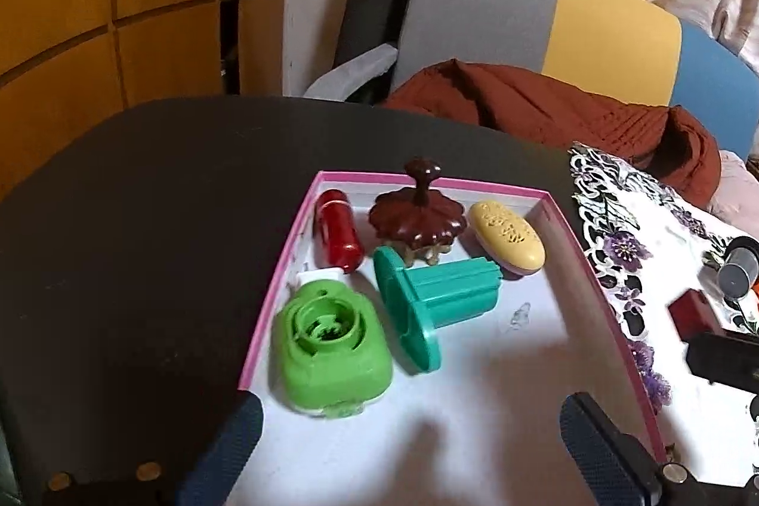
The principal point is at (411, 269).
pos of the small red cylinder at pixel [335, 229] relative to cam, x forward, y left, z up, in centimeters (23.3, 4.8, 3.8)
